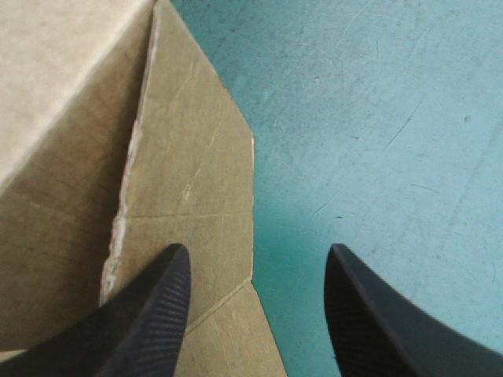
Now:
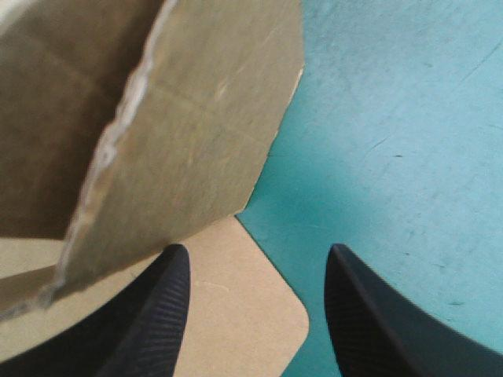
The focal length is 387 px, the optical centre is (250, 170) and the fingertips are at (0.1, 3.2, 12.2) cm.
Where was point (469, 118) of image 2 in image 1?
[394, 180]
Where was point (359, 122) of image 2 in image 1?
[303, 189]
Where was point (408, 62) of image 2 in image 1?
[338, 136]
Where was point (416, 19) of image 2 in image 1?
[341, 100]
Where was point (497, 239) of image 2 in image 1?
[432, 286]
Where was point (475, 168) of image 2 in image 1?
[405, 223]
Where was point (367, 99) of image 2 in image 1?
[307, 169]
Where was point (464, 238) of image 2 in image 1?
[404, 287]
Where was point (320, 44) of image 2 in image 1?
[264, 125]
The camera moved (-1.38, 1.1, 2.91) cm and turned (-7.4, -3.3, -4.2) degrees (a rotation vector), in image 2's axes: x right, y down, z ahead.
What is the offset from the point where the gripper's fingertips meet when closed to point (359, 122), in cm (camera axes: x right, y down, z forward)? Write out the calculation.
In image 1: (303, 189)
Lens distortion: small
Corrected for the turn = (303, 189) rotated by (7.4, 3.3, 4.2) degrees = (326, 144)
Shift in x = 326 − 359 = -33 px
Pixels from centre = 326 − 250 = 76 px
Depth = (focal length × move right − pixels from centre × move ahead) / shift = (387 × (-1.38) − 76 × 2.91) / (-33) = (-534.06 − 221.16) / (-33) = -755.22 / (-33) = 22.9 cm
Right of the camera = (x − centre x) × depth / focal length = (359 − 250) × 22.9 / 387 = 6.4 cm
Down from the camera = (y − centre y) × depth / focal length = (122 − 170) × 22.9 / 387 = -2.8 cm
Offset = (right, down, depth) − fingertips = (6.4, -2.8, 22.9) − (0.1, 3.2, 12.2) = (6.3, -6.0, 10.7) cm
Would closing now pinch that exact spot? no
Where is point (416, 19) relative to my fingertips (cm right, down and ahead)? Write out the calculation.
In image 1: (341, 100)
Lens distortion: small
Corrected for the turn = (341, 100) rotated by (7.4, 3.3, 4.2) degrees = (375, 53)
Shift in x = 375 − 416 = -41 px
Pixels from centre = 375 − 250 = 125 px
Depth = (focal length × move right − pixels from centre × move ahead) / shift = (387 × (-1.38) − 125 × 2.91) / (-41) = (-534.06 − 363.75) / (-41) = -897.81 / (-41) = 21.9 cm
Right of the camera = (x − centre x) × depth / focal length = (416 − 250) × 21.9 / 387 = 9.4 cm
Down from the camera = (y − centre y) × depth / focal length = (19 − 170) × 21.9 / 387 = -8.5 cm
Offset = (right, down, depth) − fingertips = (9.4, -8.5, 21.9) − (0.1, 3.2, 12.2) = (9.3, -11.7, 9.7) cm
Would closing now pinch that exact spot? no
